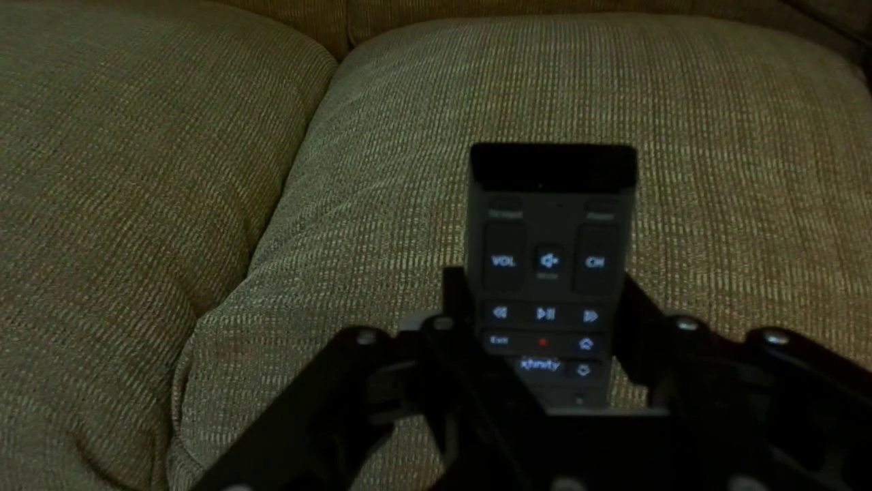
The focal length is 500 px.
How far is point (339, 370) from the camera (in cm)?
10.5
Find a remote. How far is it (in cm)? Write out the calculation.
Pixel: (552, 234)
Edges: (465, 270), (623, 279)
Apparent size = sqrt((623 - 465)**2 + (279 - 270)**2) = 158 px
True size ~ 4.5 cm
Depth = focal length * true size / apparent size = 500 * 4.5 / 158 = 14.2 cm
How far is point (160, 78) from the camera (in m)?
0.378
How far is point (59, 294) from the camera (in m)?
0.285
